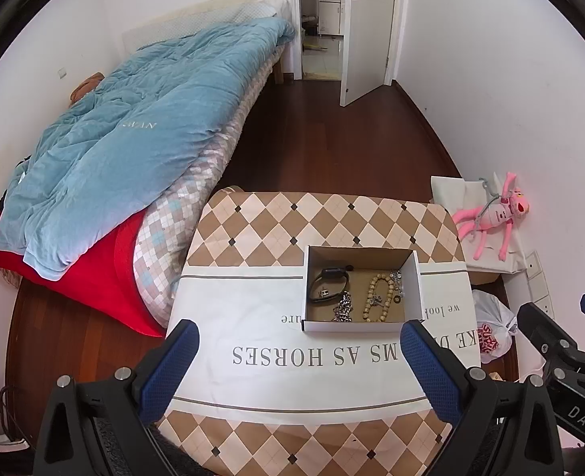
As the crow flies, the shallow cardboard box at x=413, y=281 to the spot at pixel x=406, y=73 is 209 centimeters.
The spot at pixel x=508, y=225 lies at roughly 65 centimeters from the camera.
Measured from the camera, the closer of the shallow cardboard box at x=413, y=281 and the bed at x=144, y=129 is the shallow cardboard box.
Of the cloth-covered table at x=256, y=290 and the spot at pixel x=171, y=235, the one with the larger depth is the spot at pixel x=171, y=235.
